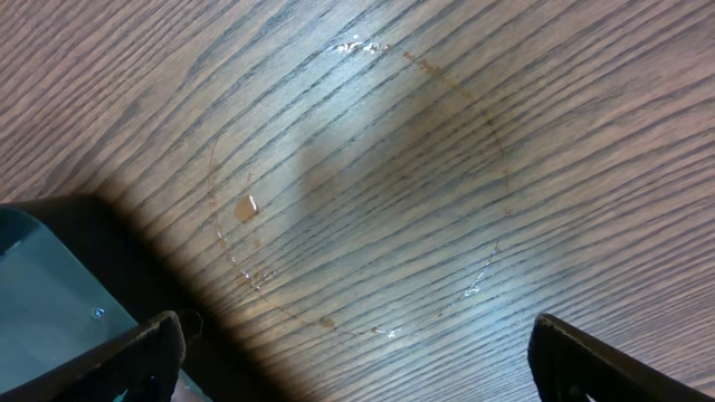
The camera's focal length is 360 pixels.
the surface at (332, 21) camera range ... 0.16 m
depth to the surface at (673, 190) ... 0.17 m
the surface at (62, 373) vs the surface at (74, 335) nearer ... the surface at (62, 373)
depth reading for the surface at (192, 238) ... 0.20 m
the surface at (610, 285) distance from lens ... 0.18 m
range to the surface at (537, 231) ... 0.18 m
